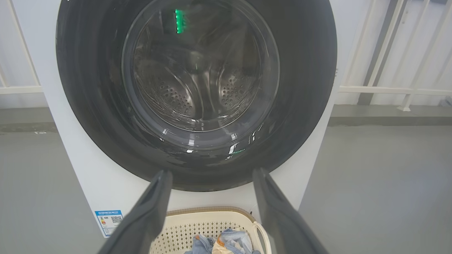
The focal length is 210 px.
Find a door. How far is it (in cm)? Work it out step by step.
Position in the image: (305, 97)
Edge pixels: (65, 92), (330, 92)
Size in pixels = 330 - 65 = 265 px
True size ≈ 45.9 cm
Depth = focal length * true size / size in pixels = 210 * 45.9 / 265 = 36.4 cm
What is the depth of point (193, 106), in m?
0.459
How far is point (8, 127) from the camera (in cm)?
105.2
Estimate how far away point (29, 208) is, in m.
0.667
